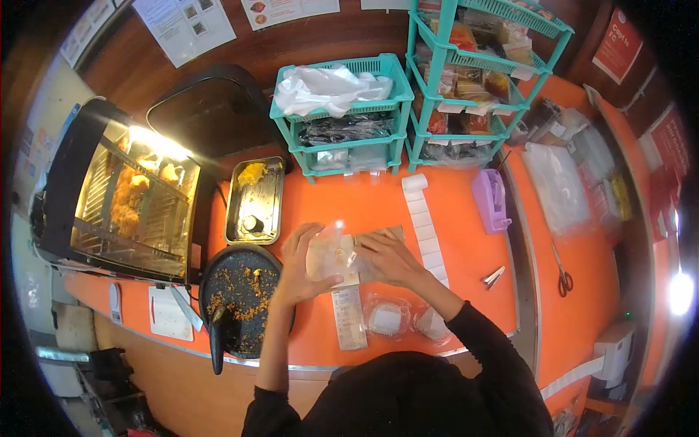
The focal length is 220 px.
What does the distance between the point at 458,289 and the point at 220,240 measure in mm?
794

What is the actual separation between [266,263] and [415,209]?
48.3 centimetres

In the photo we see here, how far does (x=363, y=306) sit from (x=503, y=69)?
27.05 inches

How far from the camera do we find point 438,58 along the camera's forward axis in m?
0.301

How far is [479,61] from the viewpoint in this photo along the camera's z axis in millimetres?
299

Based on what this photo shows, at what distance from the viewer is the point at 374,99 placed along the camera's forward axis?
1.325ft

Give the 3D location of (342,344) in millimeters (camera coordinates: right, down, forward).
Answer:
(-30, 332, 571)

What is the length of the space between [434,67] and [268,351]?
0.624 meters

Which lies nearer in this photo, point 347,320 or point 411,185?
point 347,320

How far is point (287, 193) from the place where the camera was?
0.759 meters

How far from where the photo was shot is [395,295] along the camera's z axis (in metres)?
0.570

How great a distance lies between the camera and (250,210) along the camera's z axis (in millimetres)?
724

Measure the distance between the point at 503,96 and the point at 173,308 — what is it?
50.64 inches

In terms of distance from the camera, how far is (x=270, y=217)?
0.709 meters

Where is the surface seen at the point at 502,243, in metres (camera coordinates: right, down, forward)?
(0.498, 0.059, 0.627)

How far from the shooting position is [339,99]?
0.398 metres

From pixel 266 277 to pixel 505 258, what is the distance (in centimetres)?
75.1

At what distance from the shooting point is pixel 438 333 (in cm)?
50.5

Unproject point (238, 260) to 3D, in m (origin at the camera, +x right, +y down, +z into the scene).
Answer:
(-0.359, 0.105, 0.630)
